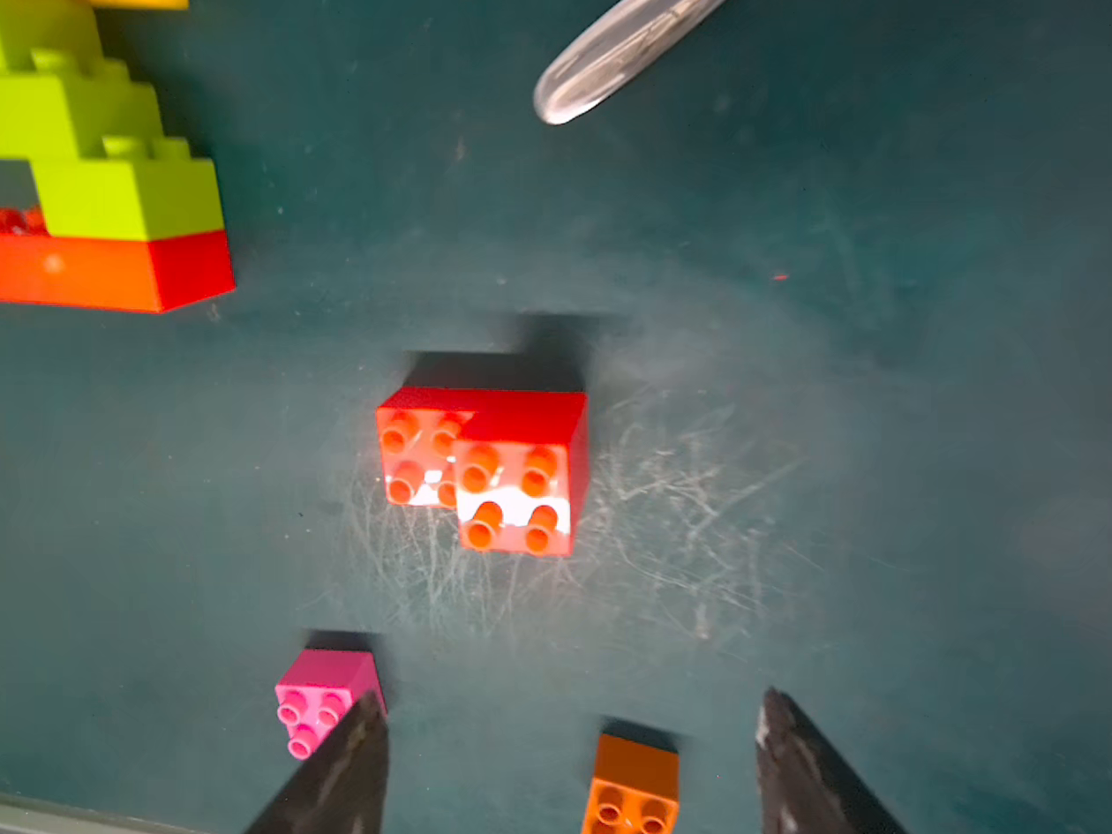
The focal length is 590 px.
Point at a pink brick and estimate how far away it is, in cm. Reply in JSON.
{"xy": [327, 679], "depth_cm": 22.7}
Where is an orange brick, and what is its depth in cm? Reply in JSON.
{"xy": [634, 786], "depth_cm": 21.6}
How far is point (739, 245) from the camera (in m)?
0.167
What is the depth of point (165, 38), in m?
0.177
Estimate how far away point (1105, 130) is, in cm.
14.4
